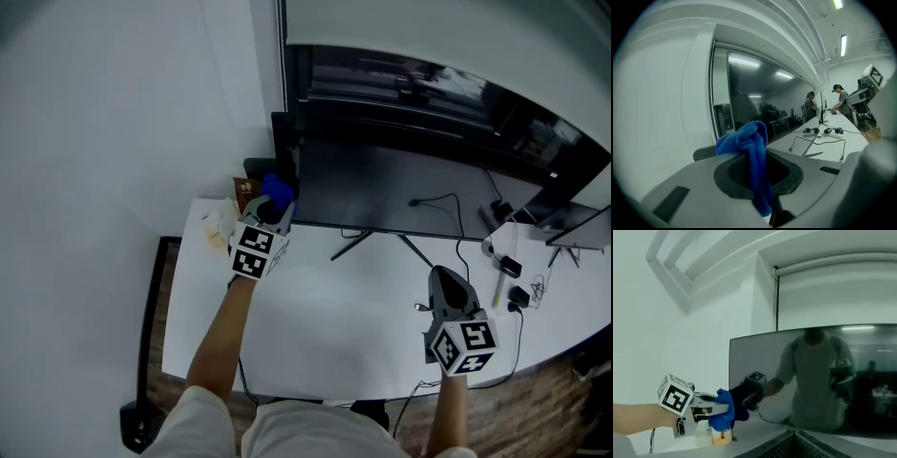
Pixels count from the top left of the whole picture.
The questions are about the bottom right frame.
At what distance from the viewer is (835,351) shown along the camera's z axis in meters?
0.211

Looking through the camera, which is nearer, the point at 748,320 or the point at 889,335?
the point at 889,335

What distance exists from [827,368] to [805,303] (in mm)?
570

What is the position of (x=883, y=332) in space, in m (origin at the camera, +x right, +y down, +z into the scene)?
(0.235, -0.037, 0.154)

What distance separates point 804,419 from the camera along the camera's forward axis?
0.746 ft

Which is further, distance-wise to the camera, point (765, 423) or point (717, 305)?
point (717, 305)

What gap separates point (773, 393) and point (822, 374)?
0.137 m

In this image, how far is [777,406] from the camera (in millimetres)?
279

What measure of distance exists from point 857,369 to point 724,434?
58.1cm

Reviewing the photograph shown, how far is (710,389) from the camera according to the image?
822mm

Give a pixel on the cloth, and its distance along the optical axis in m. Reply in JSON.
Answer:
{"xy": [725, 421], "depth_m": 0.349}

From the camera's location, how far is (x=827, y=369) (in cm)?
21.4

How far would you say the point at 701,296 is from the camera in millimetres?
1082

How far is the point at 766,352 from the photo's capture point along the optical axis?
32.7 cm

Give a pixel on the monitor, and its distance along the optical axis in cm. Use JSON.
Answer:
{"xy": [875, 382], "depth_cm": 14.6}

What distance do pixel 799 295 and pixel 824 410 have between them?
0.694 metres

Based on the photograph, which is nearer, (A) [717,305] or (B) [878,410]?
(B) [878,410]

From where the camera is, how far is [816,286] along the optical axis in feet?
2.156

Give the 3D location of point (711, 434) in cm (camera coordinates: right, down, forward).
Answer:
(-18.7, 32.7, 40.4)
